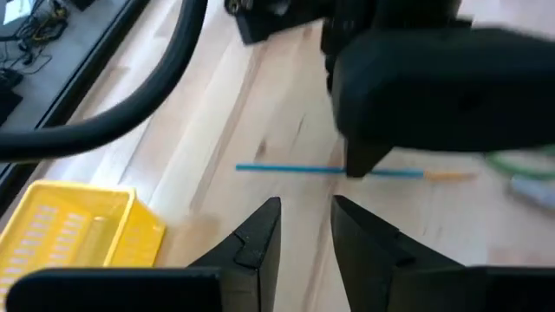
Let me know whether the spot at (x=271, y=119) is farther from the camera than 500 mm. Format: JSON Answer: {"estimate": false}
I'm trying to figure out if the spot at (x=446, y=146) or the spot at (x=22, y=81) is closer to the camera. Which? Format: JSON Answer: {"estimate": "spot at (x=446, y=146)"}
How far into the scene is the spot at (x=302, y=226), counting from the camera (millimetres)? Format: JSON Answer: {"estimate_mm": 210}
